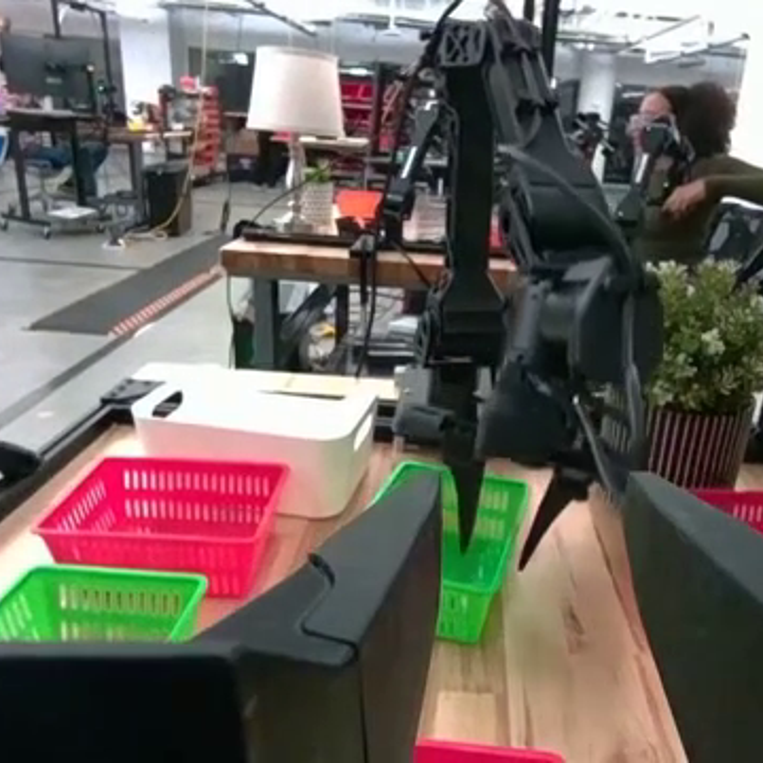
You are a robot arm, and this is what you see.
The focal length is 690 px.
As shown by the wrist cam, the gripper reaches the green basket at (68, 602) in aim by moving down.
The axial distance from the jaws to the green basket at (68, 602) is 10.1 inches.
The left/right gap between the gripper fingers and the green basket at (68, 602) measures 10.6 inches to the left.
